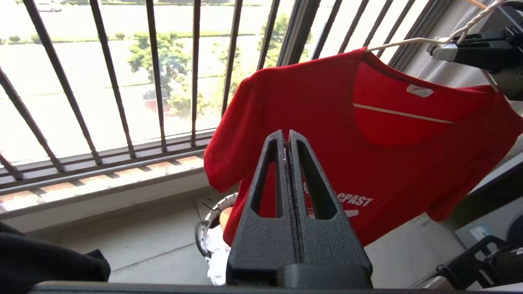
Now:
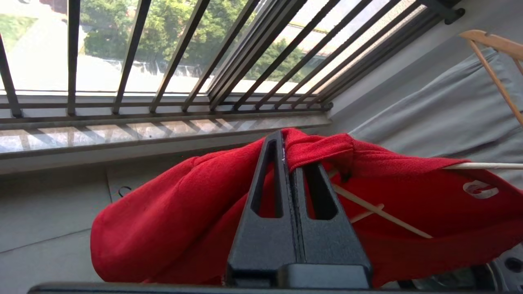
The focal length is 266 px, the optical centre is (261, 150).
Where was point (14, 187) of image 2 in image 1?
[136, 216]
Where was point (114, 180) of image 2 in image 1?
[202, 205]
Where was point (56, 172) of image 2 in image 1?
[161, 203]
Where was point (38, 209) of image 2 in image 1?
[152, 231]
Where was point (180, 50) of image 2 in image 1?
[227, 82]
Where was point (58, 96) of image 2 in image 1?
[155, 139]
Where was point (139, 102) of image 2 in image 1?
[210, 134]
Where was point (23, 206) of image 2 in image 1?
[143, 230]
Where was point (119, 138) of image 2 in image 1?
[199, 165]
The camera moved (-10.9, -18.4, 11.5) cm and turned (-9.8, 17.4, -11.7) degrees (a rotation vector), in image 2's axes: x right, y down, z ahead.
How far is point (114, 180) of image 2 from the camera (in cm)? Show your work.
In image 1: (202, 205)
Lens distortion: small
With the camera's turn undone = (202, 205) rotated by (9.8, -17.4, 11.7) degrees = (104, 139)
Shift in y = 139 - 180 = -41 px
Pixels from centre = 139 - 150 = -11 px
Depth = (focal length * move down - pixels from centre * move ahead) / shift = (266 * (-18.4) - (-11) * 11.5) / (-41) = (-4894.4 - (-126.5)) / (-41) = -4767.9 / (-41) = 116.3 cm
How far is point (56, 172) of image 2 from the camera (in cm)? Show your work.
In image 1: (161, 203)
Lens distortion: small
With the camera's turn undone = (161, 203) rotated by (9.8, -17.4, 11.7) degrees = (50, 128)
Shift in y = 128 - 172 = -44 px
Pixels from centre = 128 - 150 = -22 px
Depth = (focal length * move down - pixels from centre * move ahead) / shift = (266 * (-18.4) - (-22) * 11.5) / (-44) = (-4894.4 - (-253)) / (-44) = -4641.4 / (-44) = 105.5 cm
